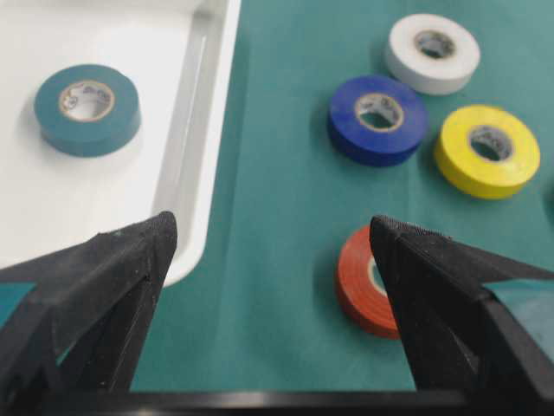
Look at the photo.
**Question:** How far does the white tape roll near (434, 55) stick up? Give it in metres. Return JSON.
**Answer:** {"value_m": 0.020}

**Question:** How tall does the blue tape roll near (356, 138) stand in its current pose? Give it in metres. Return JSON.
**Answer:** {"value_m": 0.019}

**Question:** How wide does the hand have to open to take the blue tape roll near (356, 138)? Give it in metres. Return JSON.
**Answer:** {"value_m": 0.072}

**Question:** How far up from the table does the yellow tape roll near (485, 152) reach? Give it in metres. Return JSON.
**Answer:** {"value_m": 0.020}

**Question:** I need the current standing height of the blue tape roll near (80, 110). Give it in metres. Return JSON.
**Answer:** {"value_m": 0.023}

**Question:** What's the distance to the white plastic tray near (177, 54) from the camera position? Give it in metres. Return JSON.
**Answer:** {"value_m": 0.442}

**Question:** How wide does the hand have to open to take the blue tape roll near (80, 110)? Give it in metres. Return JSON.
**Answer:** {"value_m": 0.069}

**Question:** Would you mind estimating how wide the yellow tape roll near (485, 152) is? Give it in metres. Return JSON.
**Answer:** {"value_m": 0.072}

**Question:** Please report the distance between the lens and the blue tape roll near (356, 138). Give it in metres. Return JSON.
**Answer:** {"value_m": 0.395}

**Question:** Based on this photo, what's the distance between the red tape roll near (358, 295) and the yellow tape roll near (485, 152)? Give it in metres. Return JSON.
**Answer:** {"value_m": 0.173}

